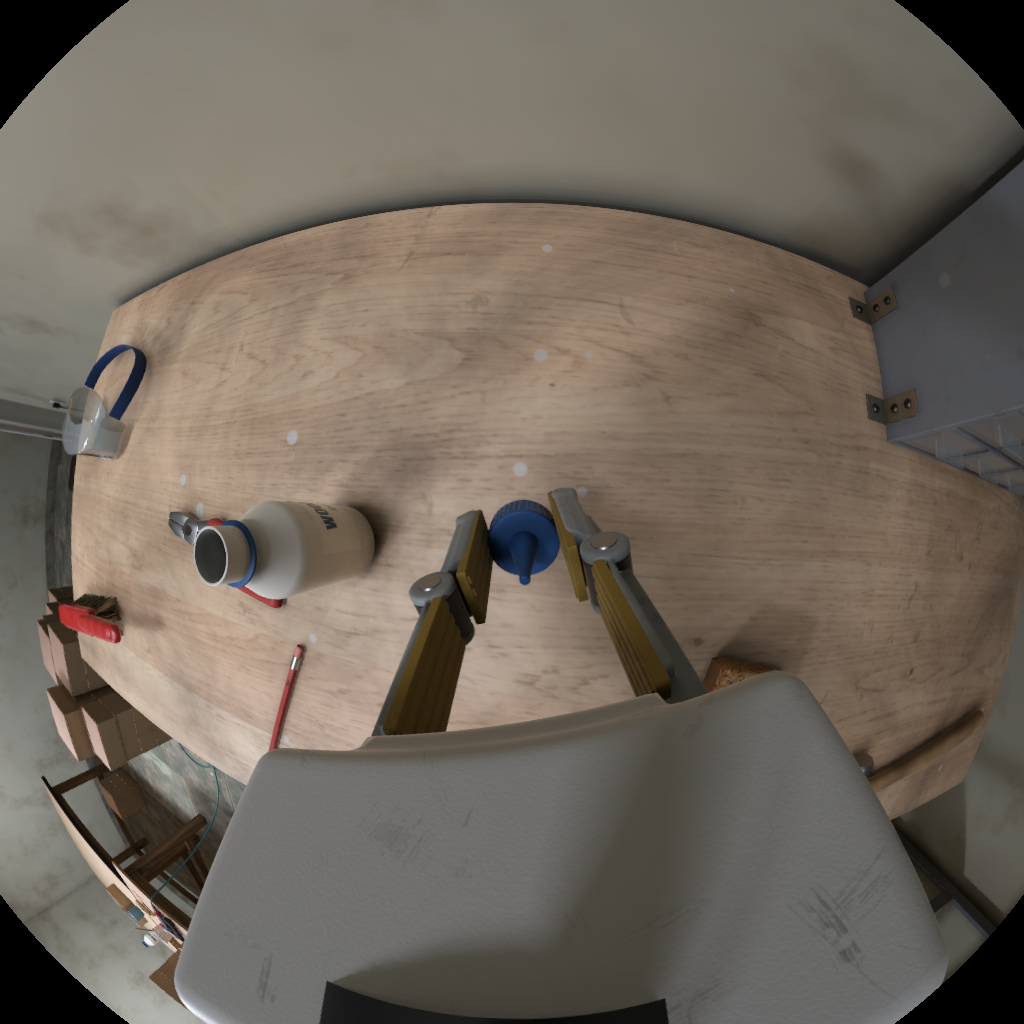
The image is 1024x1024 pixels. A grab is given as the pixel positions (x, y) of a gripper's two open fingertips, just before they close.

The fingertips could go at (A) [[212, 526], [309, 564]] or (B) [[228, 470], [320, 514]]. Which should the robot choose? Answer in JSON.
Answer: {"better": "A", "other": "misses"}

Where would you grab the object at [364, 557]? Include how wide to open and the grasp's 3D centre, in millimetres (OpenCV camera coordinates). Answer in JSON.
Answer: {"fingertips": [[240, 612], [254, 486]], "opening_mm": 70, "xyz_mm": [-141, 21, 170]}

